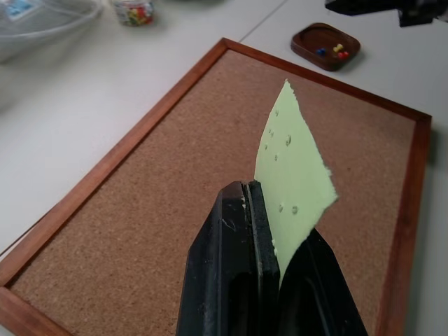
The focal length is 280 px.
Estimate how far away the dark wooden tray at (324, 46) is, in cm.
38.1
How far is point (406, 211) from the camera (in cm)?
24.5
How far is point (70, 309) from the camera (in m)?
0.198
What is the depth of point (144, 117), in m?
0.304
